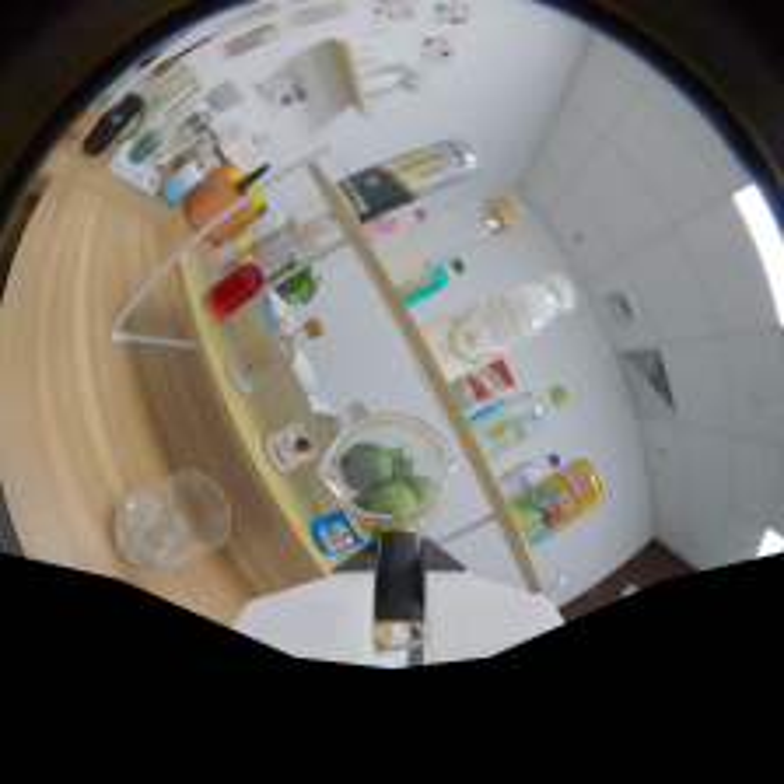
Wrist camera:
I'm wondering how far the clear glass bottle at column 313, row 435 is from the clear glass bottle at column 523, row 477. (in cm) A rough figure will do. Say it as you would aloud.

twenty-five centimetres

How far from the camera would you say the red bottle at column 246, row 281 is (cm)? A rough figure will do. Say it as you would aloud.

twenty-six centimetres

